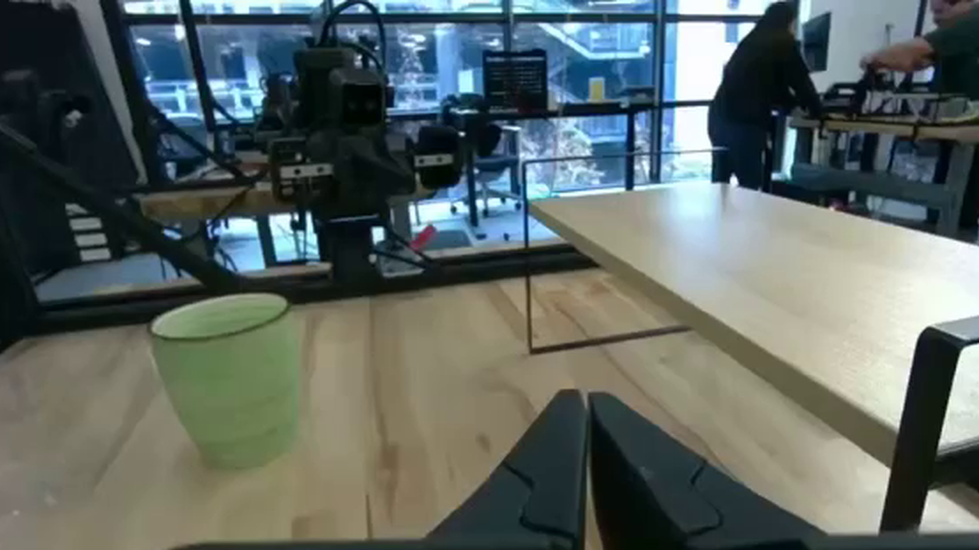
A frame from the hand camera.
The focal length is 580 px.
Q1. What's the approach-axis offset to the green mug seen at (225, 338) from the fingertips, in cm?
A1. 22.7 cm

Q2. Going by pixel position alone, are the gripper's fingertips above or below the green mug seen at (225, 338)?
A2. below

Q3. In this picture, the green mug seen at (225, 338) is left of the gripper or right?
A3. left

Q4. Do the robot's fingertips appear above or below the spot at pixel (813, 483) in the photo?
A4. above

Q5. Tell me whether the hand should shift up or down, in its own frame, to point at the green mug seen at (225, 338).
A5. down

